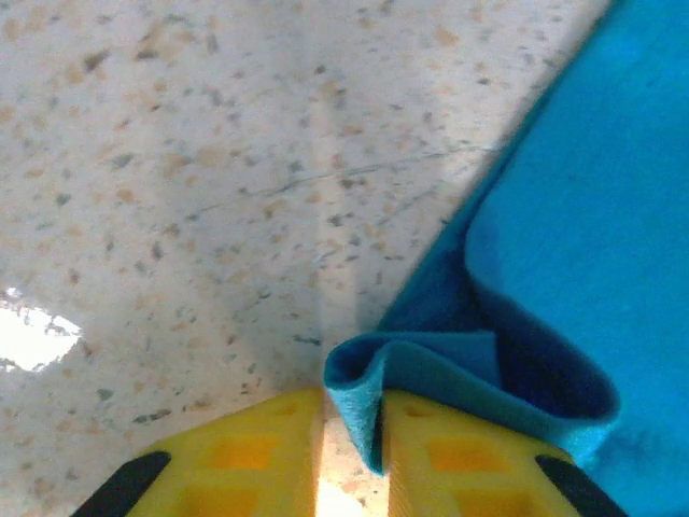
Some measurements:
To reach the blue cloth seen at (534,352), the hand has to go right.
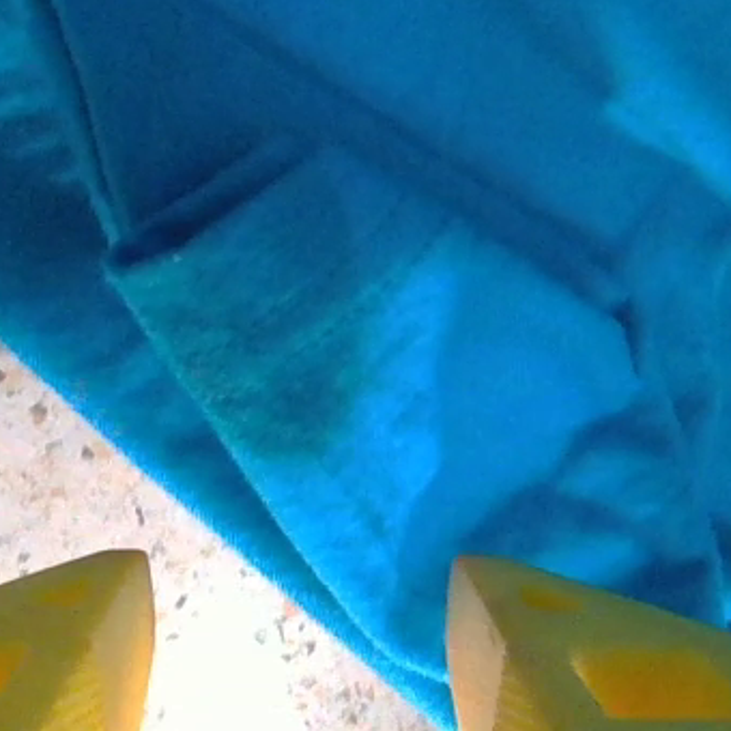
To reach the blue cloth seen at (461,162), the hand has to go right.
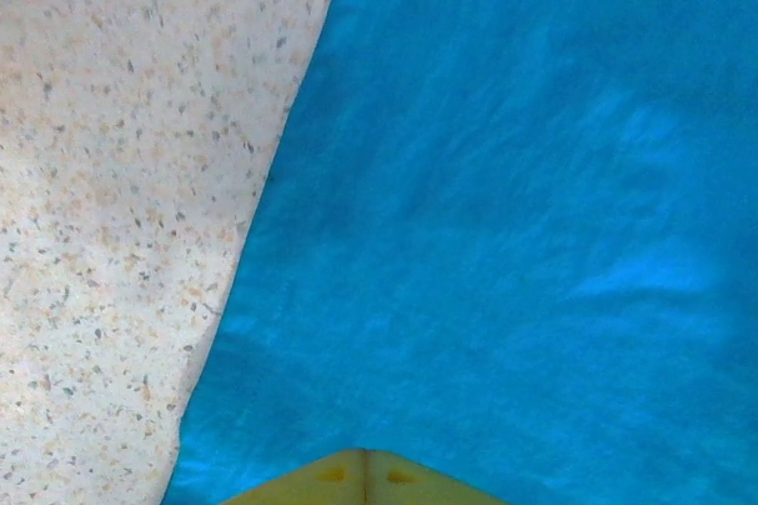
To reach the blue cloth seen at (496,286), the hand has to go right.
